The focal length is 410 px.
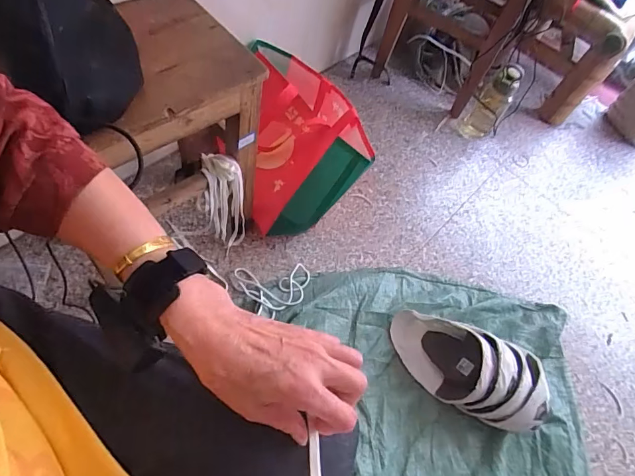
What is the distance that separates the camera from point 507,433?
764mm

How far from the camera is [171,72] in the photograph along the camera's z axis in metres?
0.551

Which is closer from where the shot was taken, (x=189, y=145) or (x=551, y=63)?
(x=189, y=145)

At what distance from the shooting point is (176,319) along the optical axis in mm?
283

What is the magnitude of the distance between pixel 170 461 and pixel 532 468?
2.333 ft

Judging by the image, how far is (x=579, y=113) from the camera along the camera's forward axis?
128.3 centimetres

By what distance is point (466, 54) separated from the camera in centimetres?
126.3

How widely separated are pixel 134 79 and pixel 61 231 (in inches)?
10.82

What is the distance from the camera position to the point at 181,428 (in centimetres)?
32.5

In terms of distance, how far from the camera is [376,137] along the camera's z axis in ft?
3.799

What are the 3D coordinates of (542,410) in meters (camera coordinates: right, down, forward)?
(0.402, 0.307, 0.732)

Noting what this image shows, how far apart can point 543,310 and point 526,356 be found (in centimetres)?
16.3

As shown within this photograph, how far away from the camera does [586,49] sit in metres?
1.070

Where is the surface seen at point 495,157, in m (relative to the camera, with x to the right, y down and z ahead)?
(0.503, -0.228, 1.157)

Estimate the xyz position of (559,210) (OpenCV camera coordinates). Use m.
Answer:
(0.635, -0.072, 1.074)

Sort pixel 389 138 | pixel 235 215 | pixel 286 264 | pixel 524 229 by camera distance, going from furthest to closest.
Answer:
1. pixel 389 138
2. pixel 524 229
3. pixel 286 264
4. pixel 235 215

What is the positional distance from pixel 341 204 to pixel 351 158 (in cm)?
24.6

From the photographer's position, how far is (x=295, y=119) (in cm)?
95.5

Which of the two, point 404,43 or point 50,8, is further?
point 404,43

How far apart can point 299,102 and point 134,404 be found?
784 millimetres

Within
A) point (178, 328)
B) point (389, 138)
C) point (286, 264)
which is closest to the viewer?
point (178, 328)

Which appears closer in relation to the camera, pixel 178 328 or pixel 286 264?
pixel 178 328

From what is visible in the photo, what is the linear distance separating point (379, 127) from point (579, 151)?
1.917 ft
